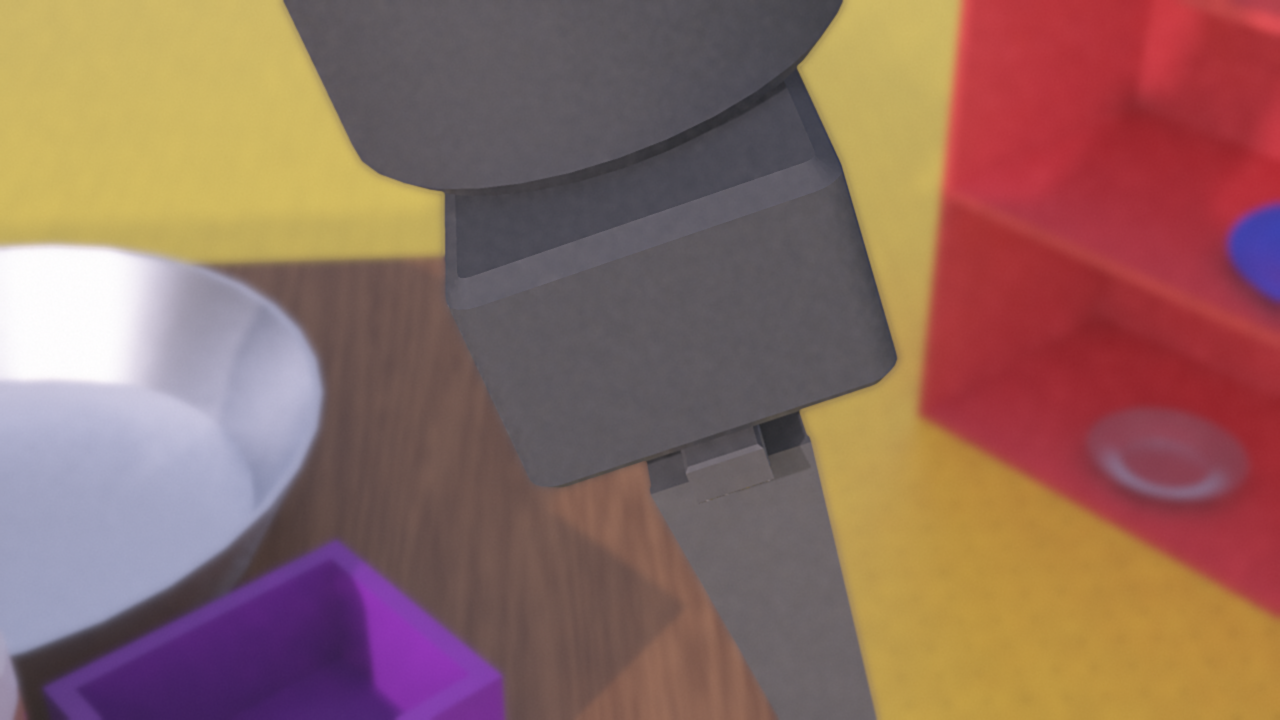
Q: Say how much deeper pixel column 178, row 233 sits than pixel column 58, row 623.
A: 158.2 cm
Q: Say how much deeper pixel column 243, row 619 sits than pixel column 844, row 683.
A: 22.4 cm
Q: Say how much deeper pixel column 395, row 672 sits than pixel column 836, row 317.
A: 28.2 cm
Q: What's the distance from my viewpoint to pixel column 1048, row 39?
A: 160.8 cm
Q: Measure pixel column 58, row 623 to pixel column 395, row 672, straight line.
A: 11.5 cm
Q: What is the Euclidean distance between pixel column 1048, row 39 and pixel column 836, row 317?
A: 148.9 cm
